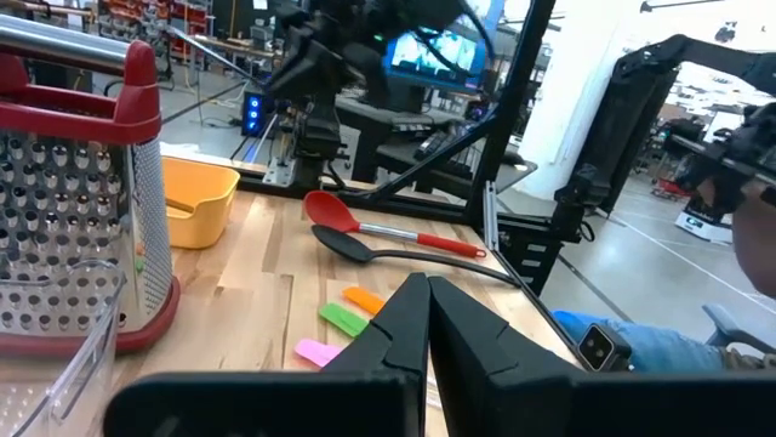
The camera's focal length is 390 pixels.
### which way sideways does the red spoon at column 327, row 210 need to go in the picture to line up with the gripper?
right

### With respect to the red spoon at column 327, row 210, what is the relative position of the black spoon at column 343, row 244 along the camera's left/right, up/down and forward/back axes? In inches, please.
right 1.1 in / down 1.7 in / back 1.9 in

